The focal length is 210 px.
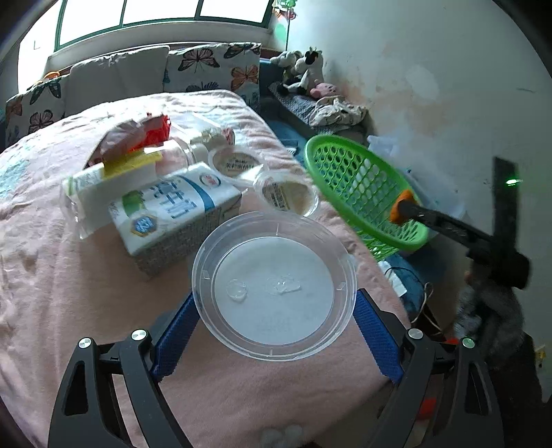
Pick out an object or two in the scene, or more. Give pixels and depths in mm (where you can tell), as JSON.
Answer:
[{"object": "round clear plastic lid", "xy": [274, 255]}, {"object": "milk carton", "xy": [166, 210], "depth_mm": 146}, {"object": "basket", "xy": [344, 179], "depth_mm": 463}, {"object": "plastic bottle", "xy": [200, 148], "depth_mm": 203}, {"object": "red wrapper", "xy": [157, 129], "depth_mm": 204}, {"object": "pink bed", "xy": [68, 292]}]

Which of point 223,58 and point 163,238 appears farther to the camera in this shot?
point 223,58

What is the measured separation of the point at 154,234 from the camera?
0.428 feet

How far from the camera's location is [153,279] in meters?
0.150

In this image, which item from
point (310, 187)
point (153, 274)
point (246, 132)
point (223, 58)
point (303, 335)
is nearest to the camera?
point (303, 335)

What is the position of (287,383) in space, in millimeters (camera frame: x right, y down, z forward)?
(9, 110, 127)

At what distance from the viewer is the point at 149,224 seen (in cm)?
13.4

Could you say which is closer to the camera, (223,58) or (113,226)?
(113,226)

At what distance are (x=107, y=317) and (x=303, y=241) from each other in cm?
15.9

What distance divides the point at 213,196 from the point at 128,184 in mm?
79

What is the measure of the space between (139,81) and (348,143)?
103.1cm

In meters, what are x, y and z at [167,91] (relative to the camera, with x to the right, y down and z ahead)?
(-0.548, -0.731, 0.800)

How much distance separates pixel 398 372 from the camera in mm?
54

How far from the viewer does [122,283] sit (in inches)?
5.46

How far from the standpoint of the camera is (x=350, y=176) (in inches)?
17.84

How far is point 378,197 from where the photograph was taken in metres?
0.445

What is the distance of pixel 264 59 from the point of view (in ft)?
3.472

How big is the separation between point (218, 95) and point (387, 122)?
831mm
